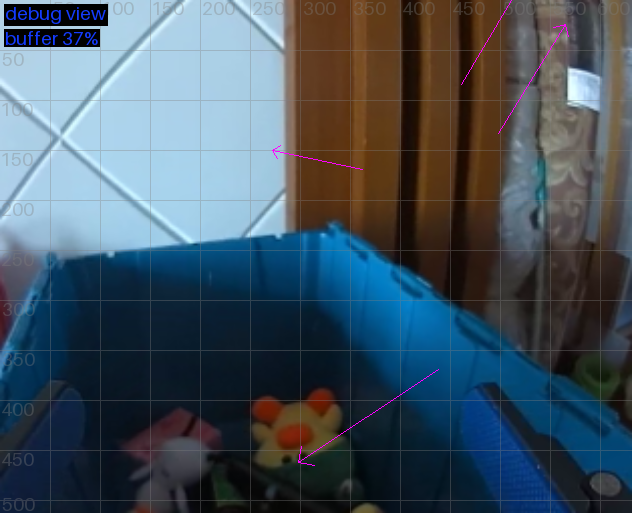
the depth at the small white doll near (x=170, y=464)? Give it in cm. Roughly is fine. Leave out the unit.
49
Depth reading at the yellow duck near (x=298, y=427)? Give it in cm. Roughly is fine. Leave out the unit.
53
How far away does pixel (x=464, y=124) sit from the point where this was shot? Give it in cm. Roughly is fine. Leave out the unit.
93
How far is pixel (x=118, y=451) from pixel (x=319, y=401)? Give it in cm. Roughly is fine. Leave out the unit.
29
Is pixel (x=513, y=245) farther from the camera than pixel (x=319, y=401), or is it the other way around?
pixel (x=513, y=245)
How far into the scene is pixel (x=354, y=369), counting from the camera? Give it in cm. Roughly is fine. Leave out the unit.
57
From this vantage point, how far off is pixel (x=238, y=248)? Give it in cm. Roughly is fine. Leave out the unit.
61
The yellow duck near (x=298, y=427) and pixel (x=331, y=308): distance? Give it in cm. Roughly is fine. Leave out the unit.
17
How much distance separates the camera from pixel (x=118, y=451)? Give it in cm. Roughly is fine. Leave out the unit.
55
